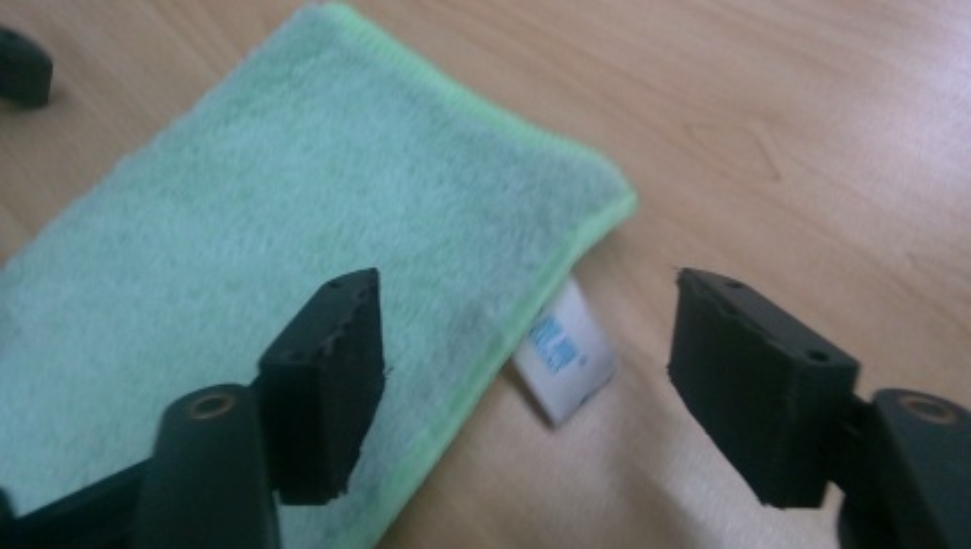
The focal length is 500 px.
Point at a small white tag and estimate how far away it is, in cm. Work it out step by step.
Position in the image: (564, 357)
Endpoints: (539, 314), (591, 395)
Size in pixels = sqrt((591 - 539)^2 + (395 - 314)^2) = 96 px
Actual size ≈ 2.2 cm
Depth = focal length * actual size / size in pixels = 500 * 2.2 / 96 = 11.5 cm
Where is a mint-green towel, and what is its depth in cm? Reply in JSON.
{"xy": [337, 165], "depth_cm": 14.6}
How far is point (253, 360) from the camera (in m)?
0.12
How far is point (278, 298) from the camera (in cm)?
12.8
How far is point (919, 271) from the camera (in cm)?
13.1
